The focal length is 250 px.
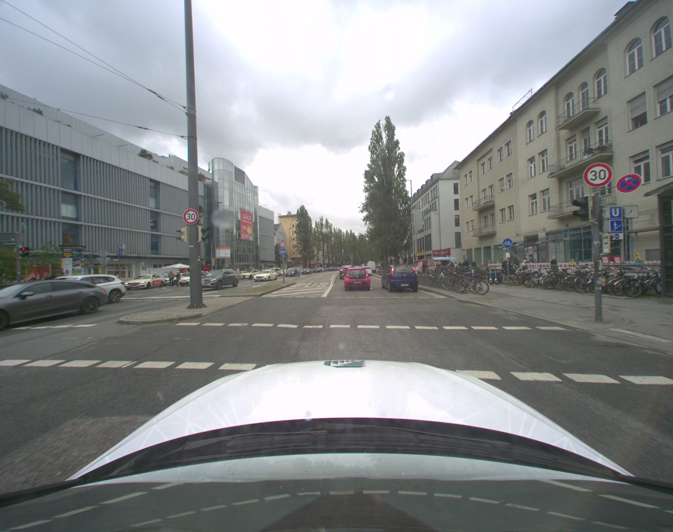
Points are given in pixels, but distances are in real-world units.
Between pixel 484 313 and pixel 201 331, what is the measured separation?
804 cm

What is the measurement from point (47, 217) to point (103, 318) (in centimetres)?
3528

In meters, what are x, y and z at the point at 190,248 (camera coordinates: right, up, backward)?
(-30.41, 3.27, -50.83)

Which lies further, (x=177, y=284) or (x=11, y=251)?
(x=177, y=284)

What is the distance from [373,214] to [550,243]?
104 feet

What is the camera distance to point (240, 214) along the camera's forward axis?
58.0 metres

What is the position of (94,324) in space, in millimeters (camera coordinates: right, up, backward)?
(-7731, -1846, -7901)

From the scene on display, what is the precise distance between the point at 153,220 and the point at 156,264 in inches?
306

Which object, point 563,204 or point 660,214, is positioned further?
point 563,204

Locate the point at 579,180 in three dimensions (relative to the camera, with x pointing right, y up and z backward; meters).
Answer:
(6.00, 2.08, -6.33)

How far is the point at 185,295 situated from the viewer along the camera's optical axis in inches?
677

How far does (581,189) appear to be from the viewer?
72.6 feet

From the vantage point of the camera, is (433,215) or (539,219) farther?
(433,215)

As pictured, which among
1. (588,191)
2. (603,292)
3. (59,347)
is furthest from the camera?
(588,191)

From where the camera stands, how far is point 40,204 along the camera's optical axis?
30.3 m

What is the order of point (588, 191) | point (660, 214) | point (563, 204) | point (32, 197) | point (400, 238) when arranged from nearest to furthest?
1. point (660, 214)
2. point (588, 191)
3. point (563, 204)
4. point (32, 197)
5. point (400, 238)

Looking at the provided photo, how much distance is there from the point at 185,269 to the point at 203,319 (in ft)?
141

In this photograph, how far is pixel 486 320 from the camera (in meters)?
6.82

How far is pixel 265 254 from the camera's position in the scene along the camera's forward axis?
7849 centimetres

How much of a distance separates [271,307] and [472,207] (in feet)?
130

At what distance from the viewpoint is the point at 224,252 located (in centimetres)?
5353

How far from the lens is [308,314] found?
8.18 m

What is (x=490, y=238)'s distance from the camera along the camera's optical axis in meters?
35.2
